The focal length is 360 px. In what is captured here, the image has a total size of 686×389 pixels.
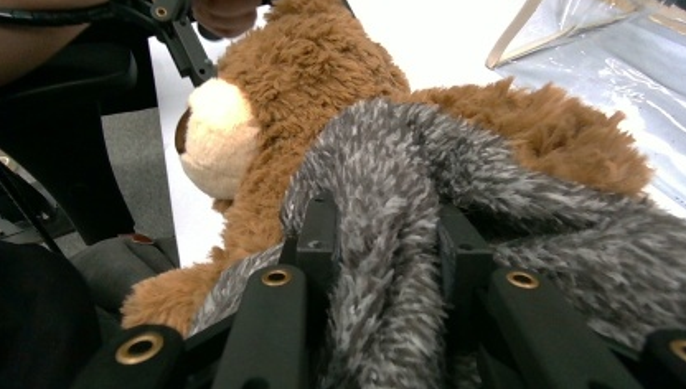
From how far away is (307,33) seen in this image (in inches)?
7.17

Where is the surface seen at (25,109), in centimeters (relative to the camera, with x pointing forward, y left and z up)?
(33.1, 29.5, 7.9)

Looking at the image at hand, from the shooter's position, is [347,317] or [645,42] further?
[645,42]

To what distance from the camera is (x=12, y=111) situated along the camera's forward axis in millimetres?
329

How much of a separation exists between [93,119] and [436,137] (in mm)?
424

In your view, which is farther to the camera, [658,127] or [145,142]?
[145,142]

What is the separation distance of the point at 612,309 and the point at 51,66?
0.465 m

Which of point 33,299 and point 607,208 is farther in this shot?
point 33,299

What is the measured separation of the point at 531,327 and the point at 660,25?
1.573ft

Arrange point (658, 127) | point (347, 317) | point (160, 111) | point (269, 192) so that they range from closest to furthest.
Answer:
point (347, 317), point (269, 192), point (658, 127), point (160, 111)

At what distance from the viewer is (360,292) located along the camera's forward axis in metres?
0.072

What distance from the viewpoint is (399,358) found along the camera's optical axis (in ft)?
0.212

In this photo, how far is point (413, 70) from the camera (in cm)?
35.9

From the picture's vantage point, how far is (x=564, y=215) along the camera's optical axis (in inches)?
3.43

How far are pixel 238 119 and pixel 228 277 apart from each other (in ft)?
0.327

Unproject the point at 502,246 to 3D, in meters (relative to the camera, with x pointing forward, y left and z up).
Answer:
(0.092, -0.041, -0.013)

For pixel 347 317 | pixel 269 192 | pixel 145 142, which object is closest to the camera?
pixel 347 317

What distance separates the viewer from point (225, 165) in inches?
6.93

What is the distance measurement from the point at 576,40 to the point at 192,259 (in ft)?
1.371

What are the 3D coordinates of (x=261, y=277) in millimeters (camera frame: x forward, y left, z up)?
(68, 16, -16)

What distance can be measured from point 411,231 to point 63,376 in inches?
9.59

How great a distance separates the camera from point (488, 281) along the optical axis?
0.071 meters

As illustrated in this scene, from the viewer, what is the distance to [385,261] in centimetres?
7.6
